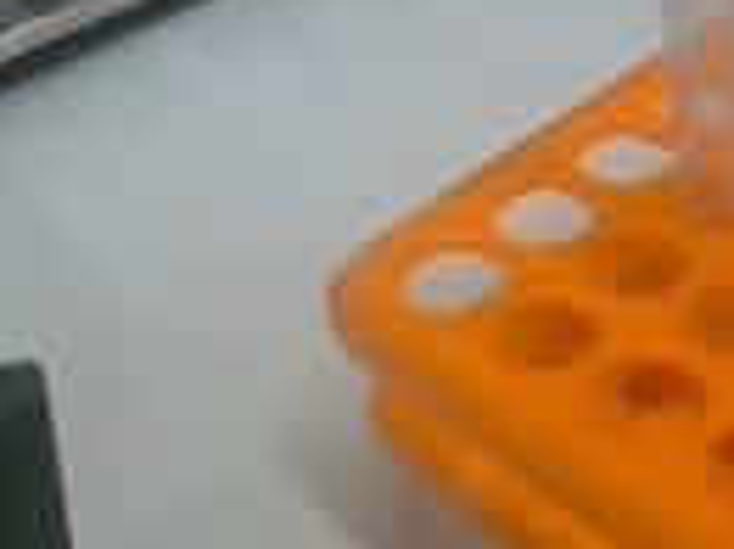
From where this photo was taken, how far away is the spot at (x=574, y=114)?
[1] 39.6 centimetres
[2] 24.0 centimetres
2
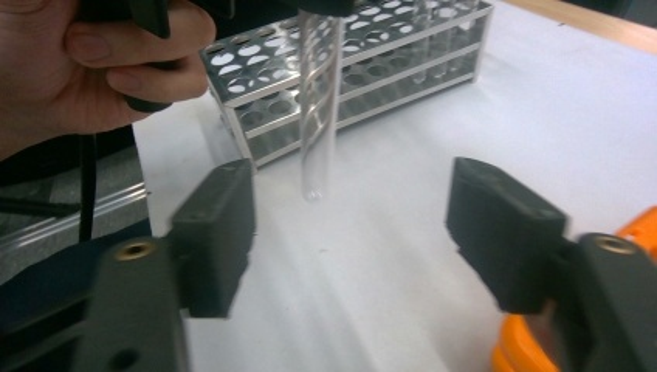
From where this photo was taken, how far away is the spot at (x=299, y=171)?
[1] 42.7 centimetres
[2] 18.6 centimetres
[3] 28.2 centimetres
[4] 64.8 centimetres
3
